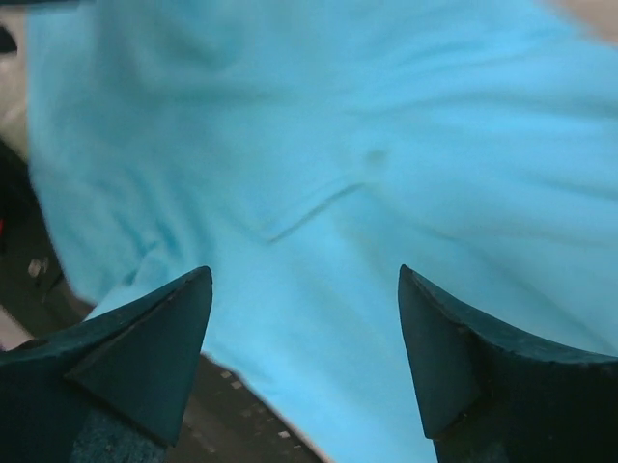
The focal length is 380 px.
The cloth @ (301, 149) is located 11 cm from the end effector's fingertips.
